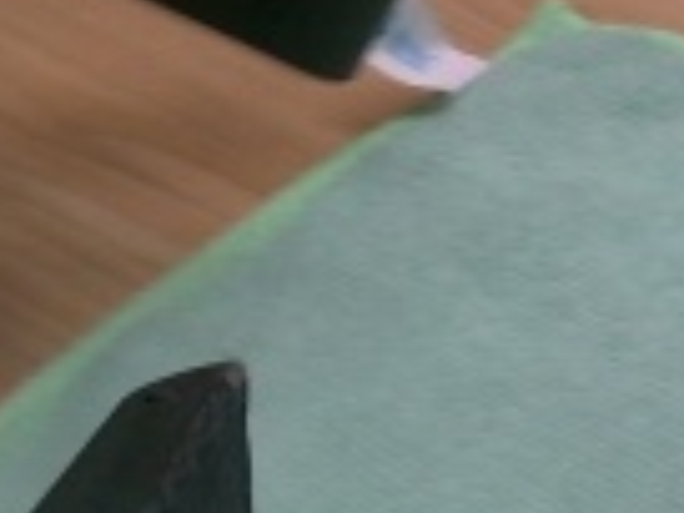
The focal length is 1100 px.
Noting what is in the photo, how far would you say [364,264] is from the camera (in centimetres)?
23.0

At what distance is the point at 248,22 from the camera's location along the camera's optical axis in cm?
18.2

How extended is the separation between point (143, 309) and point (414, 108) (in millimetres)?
84

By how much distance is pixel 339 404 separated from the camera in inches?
7.95

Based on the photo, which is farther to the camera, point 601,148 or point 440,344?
point 601,148

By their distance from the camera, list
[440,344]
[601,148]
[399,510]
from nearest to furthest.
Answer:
[399,510] → [440,344] → [601,148]

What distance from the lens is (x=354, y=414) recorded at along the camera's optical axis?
0.199 meters

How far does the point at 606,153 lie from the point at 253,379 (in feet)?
0.317

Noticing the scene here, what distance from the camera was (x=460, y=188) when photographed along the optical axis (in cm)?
24.4

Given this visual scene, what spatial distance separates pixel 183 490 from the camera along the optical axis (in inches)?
3.09

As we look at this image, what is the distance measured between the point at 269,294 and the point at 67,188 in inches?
2.63

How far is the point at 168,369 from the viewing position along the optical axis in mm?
216

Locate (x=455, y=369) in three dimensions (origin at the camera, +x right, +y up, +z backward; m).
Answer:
(0.022, -0.021, -0.203)

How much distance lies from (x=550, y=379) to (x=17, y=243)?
12.6 cm

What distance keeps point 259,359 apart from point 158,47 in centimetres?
12.5

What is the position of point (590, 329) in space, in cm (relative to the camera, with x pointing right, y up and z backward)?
(4.8, -1.4, -20.6)

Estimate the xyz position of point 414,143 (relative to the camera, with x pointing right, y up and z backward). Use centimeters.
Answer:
(1.8, 2.6, -25.9)

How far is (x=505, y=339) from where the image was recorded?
20.7 centimetres

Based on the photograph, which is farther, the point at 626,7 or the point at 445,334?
the point at 626,7

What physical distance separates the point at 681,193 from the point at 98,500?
0.183m

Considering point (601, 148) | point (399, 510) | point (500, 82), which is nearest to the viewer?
point (399, 510)

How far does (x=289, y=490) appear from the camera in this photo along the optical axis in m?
0.189

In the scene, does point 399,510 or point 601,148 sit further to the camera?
point 601,148
